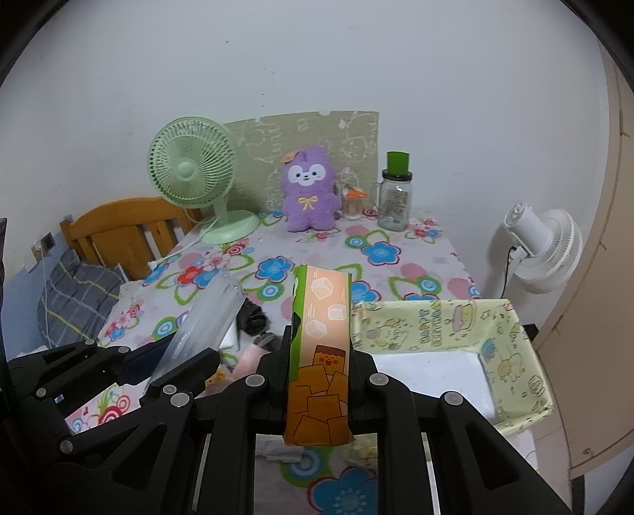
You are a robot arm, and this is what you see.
Checking: how far is point (x=499, y=222) from my camera right now? (Unit: centimetres) Answer in a sentence.

Point (x=499, y=222) lies at roughly 65.1 cm from the camera.

Which lies at a shorter distance from the camera: point (x=270, y=383) or point (x=455, y=191)? Answer in a sentence.

Weighing point (x=270, y=383) against point (x=455, y=191) for camera distance, the nearer is point (x=270, y=383).

What's the range from the camera to point (x=414, y=258)? (Unit: centimetres) Answer in a sentence.

Point (x=414, y=258) has a depth from the camera of 46.9 cm.

Please report the distance between the lens and point (x=149, y=229). (Unit: centimetres) Answer in a sentence.

The distance from the camera to point (x=149, y=229) comes out to 77.6 cm.

Estimate the distance between the camera and point (x=339, y=164). (Unit: centimetres) Answer in a sentence.

The distance from the camera to point (x=339, y=164) is 62.1 cm.

